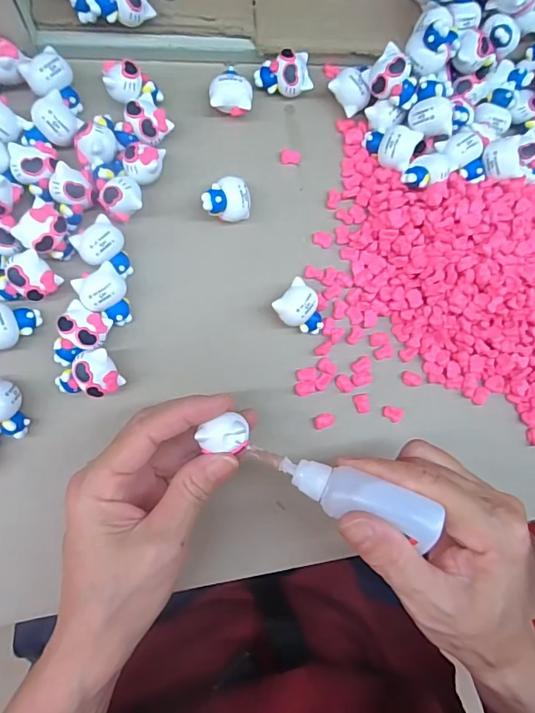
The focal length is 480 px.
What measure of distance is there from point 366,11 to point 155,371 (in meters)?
0.269

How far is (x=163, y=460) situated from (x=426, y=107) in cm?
26.1

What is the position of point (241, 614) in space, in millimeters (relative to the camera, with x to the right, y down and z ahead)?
(-21, 204, 377)

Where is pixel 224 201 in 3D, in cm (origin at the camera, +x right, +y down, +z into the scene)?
(-2.5, -9.1, 27.9)

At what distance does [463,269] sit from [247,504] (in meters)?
0.192

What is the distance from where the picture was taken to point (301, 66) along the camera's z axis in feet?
0.987

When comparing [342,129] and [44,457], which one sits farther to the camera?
[342,129]

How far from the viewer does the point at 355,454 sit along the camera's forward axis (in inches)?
11.73

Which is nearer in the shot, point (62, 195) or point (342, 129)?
point (62, 195)

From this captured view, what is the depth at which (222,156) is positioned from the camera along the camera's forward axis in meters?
0.304

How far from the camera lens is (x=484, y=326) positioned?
30.0 centimetres

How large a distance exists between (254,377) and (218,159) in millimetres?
141

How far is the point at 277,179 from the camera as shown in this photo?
309mm

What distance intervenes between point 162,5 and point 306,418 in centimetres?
26.4

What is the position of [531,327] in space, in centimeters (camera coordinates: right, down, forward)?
(16.6, -1.8, 30.0)

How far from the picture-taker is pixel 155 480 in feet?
0.829

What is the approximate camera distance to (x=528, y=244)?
0.945 feet

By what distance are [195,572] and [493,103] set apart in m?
0.354

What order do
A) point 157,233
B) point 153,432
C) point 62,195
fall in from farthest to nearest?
point 157,233
point 62,195
point 153,432

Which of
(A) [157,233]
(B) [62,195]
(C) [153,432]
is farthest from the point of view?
(A) [157,233]

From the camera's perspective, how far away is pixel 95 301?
0.865ft

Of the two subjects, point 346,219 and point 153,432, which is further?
point 346,219

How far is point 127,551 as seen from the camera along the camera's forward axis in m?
0.211
